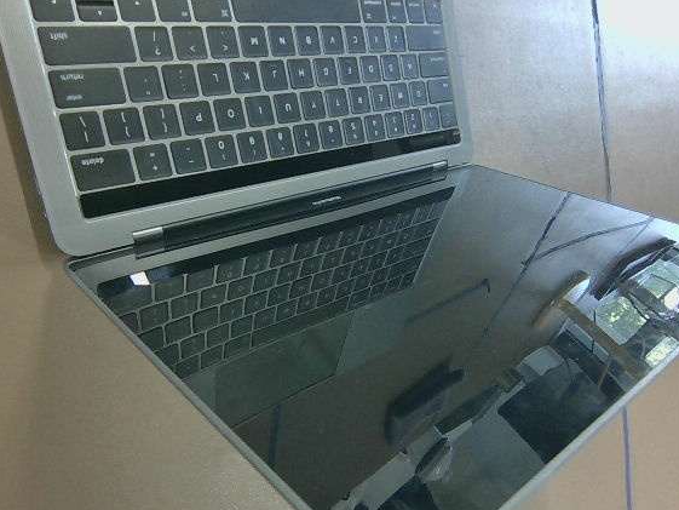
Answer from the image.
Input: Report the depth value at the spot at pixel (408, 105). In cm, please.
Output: 38.8
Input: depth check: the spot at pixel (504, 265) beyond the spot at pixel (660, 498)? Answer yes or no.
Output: No.
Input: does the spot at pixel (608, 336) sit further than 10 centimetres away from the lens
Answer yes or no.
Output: Yes.
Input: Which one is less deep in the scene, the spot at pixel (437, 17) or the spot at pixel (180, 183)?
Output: spot at pixel (180, 183)
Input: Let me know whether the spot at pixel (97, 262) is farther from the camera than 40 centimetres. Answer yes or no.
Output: No.
